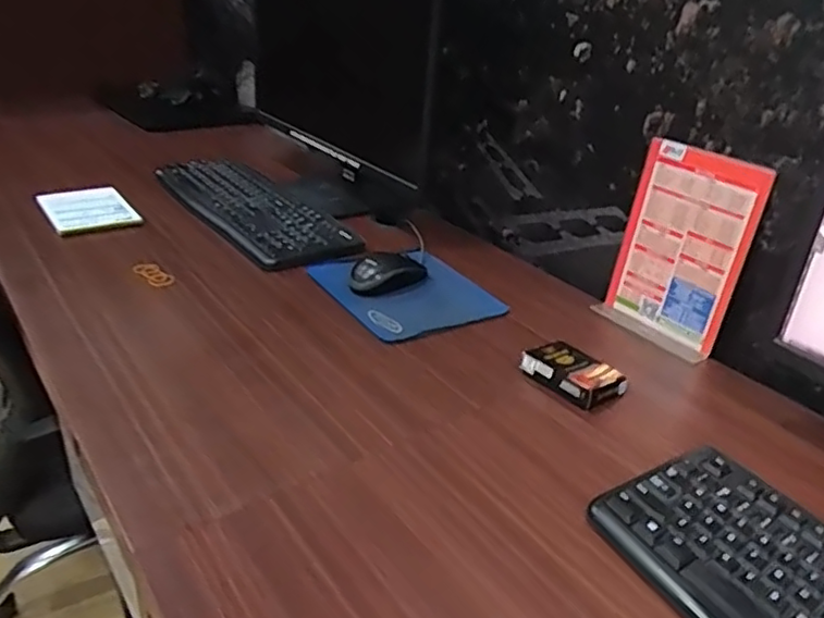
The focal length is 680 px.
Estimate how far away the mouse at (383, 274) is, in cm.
82.9
